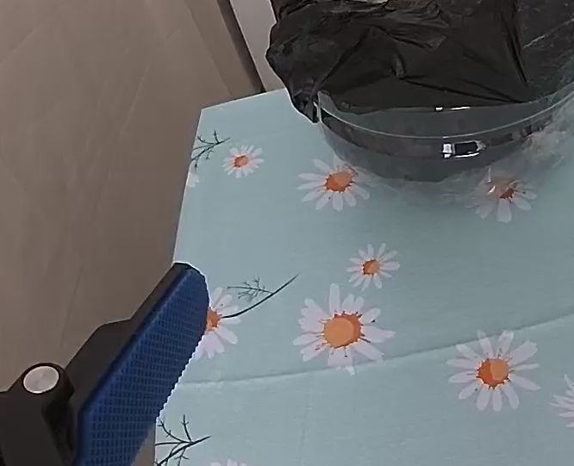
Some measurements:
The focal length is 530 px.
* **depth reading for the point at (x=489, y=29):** 233 millimeters
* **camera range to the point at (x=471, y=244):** 358 millimeters
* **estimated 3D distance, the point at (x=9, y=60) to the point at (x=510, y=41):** 548 millimeters
